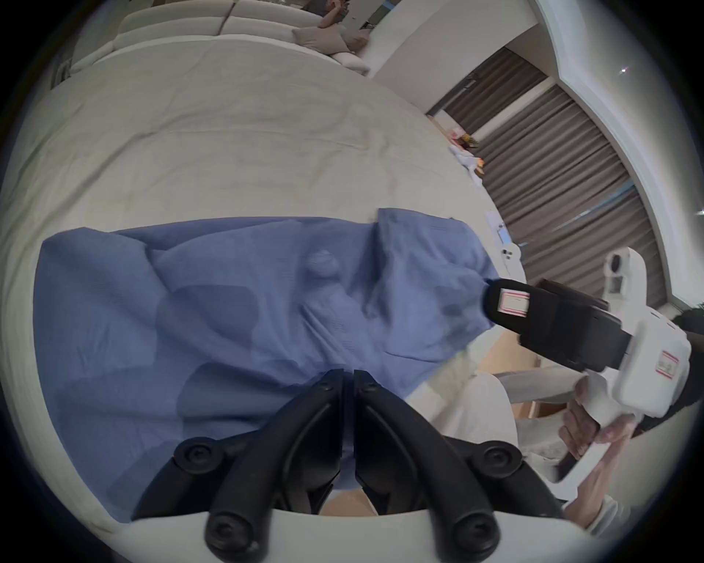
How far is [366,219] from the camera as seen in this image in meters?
0.22

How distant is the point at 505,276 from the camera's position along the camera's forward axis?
0.47 meters

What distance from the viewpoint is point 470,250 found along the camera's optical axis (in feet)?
0.75

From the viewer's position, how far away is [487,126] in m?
2.08

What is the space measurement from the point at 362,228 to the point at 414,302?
80 millimetres

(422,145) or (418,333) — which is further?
(422,145)

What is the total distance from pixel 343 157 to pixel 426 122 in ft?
2.65

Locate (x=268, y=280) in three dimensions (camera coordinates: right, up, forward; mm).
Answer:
(-54, 1, 128)

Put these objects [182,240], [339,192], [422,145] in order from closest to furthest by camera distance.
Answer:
[182,240], [339,192], [422,145]

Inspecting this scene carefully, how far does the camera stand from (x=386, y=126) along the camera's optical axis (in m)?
0.38

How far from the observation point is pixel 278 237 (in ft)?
0.46

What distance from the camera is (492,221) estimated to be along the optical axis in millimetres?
575

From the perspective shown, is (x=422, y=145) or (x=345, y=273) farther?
(x=422, y=145)

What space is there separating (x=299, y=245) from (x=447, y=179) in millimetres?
473

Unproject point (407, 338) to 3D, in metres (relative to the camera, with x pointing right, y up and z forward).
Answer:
(0.045, -0.046, 0.163)

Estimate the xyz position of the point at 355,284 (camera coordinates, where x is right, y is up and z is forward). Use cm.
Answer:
(0.3, -0.2, 16.1)

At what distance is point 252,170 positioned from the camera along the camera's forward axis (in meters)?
0.16

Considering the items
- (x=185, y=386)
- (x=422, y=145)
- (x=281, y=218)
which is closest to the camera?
(x=185, y=386)

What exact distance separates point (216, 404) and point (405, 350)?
0.14 m

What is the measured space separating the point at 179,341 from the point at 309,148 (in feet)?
0.76

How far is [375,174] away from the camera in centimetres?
26.1

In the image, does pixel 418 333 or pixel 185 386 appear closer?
pixel 185 386

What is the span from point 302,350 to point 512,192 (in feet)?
10.62
